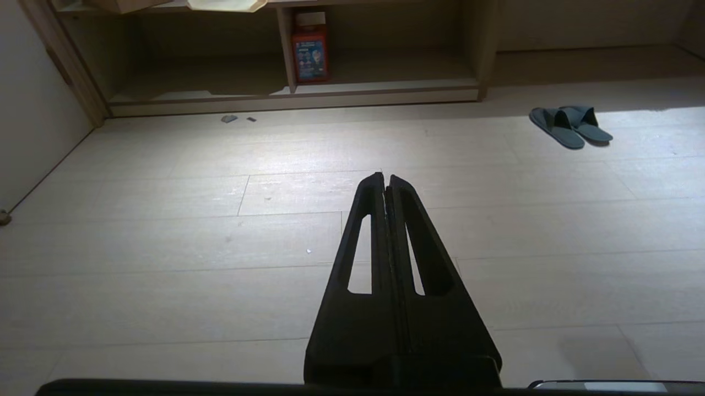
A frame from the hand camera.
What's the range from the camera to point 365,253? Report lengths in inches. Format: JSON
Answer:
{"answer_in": 35}
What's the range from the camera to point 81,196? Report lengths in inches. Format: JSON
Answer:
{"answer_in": 46}
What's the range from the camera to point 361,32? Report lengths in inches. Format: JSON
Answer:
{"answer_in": 71}
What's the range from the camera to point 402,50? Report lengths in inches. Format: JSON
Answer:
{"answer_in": 71}
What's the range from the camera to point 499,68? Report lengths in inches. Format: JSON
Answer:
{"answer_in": 70}
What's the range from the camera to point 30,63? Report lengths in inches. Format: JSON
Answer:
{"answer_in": 48}
